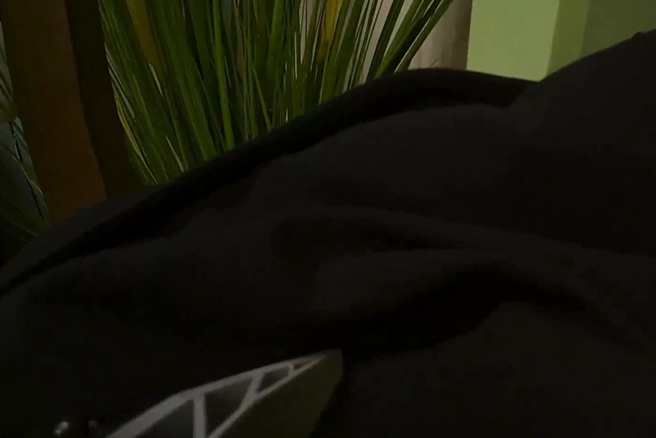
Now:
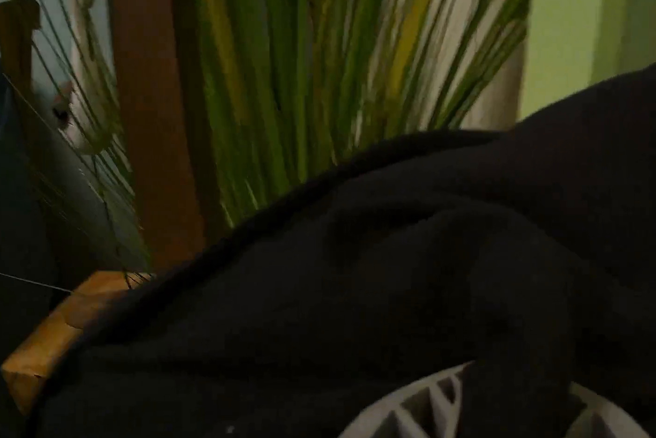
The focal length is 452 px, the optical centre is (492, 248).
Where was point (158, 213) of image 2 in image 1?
[63, 193]
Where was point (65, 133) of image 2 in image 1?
out of view
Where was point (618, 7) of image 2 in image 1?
out of view
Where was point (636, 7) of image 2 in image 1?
out of view
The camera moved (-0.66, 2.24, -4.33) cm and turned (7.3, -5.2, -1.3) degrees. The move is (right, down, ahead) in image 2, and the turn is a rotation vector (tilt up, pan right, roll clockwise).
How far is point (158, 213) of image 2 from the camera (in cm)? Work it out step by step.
In image 1: (63, 193)
Lens distortion: too large to triangulate
Depth by eye ≈ 38.4 cm
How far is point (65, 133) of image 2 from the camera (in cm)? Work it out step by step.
In image 1: out of view, so can't triangulate
Depth by eye ≈ 55.8 cm
